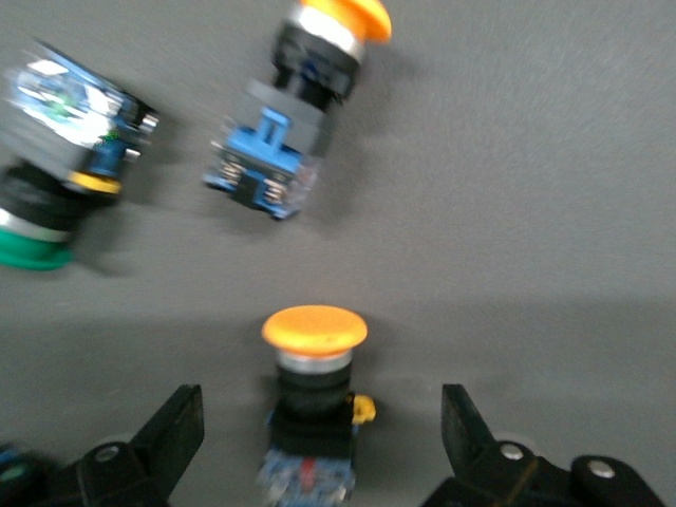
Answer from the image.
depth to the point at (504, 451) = 4 in
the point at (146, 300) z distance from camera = 7 in
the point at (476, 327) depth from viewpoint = 7 in
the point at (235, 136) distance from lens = 5 in
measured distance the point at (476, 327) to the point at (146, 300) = 6 in
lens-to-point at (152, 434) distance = 5 in
